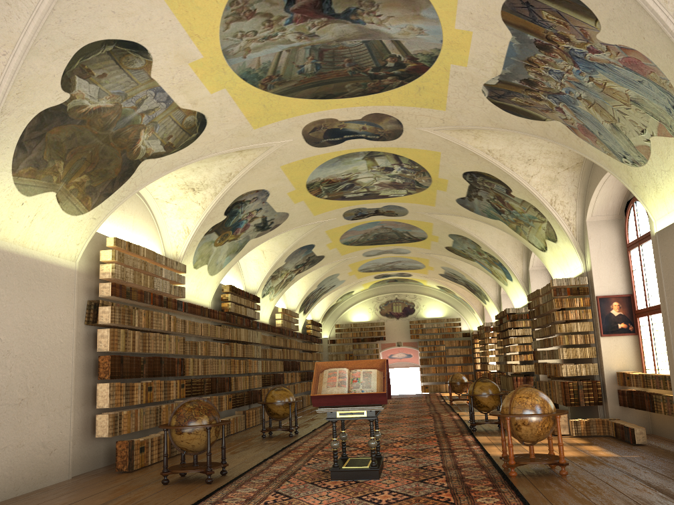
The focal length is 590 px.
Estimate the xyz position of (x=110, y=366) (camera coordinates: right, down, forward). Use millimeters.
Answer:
(-4583, 2319, 11976)

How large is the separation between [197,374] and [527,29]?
40.0ft

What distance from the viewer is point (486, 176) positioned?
52.0ft

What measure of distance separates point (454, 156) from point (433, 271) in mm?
19353

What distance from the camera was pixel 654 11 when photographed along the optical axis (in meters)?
7.38

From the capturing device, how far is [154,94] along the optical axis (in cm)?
1061

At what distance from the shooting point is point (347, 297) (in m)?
41.1

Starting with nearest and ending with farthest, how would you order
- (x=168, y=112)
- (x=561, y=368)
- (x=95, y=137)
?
(x=95, y=137) < (x=168, y=112) < (x=561, y=368)

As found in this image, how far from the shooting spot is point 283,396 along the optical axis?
1686cm

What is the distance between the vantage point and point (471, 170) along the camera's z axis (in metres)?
15.9

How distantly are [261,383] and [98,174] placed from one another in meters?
13.6

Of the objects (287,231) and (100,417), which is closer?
(100,417)

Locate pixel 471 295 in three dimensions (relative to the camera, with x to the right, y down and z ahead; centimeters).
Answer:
(861, 279, 3790)

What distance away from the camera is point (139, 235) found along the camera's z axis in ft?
49.4

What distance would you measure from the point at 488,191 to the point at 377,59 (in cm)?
706

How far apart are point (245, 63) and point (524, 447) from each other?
9687 mm

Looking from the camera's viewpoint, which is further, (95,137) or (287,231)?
(287,231)

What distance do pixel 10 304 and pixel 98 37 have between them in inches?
182

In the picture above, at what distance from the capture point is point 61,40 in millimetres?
8459

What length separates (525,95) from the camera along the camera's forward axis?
11.0m

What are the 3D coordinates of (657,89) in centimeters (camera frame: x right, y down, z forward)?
(455, -231, 846)

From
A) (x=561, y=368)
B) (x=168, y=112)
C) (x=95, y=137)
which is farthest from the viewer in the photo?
(x=561, y=368)

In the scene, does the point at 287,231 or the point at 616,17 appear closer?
the point at 616,17
